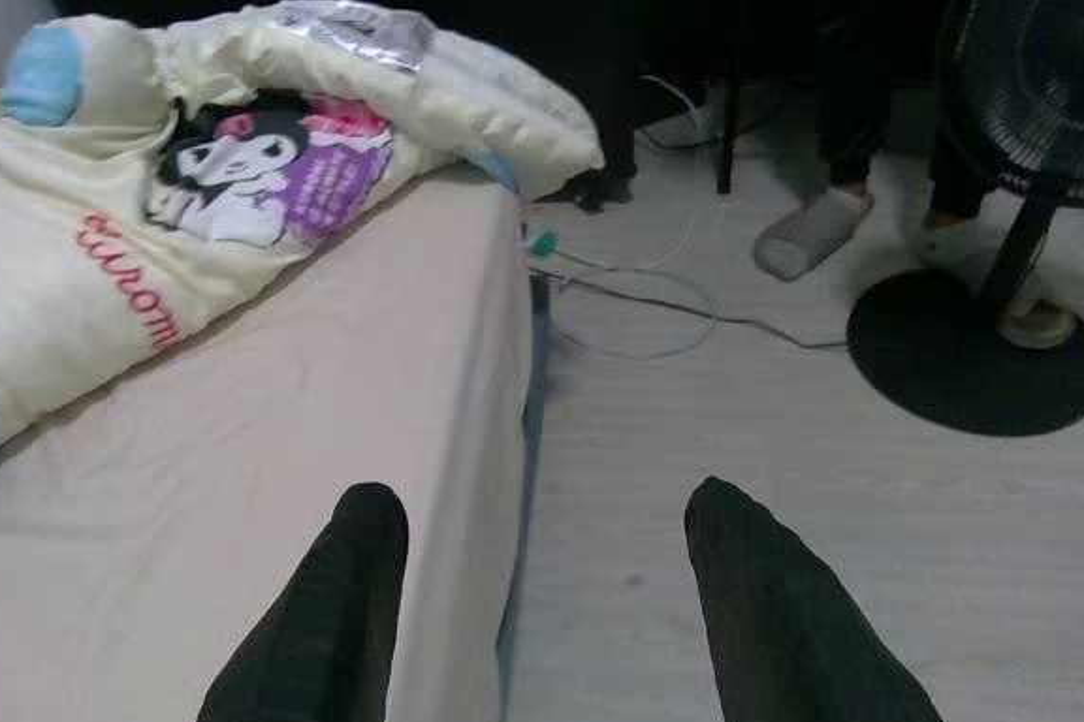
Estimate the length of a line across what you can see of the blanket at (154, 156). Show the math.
Physical span ~ 26.2 cm
Endpoints: (86, 18), (231, 310)
Span in pixels = sqrt((231 - 86)**2 + (310 - 18)**2) = 326 px
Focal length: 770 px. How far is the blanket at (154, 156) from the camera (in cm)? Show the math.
Depth = focal length * physical span / span in pixels = 770 * 26.2 / 326 = 61.9 cm
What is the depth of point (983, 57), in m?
0.798
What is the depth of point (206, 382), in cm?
58.5
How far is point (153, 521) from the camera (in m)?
0.504
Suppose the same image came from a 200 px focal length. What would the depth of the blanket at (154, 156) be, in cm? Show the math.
Depth = focal length * physical span / span in pixels = 200 * 26.2 / 326 = 16.1 cm
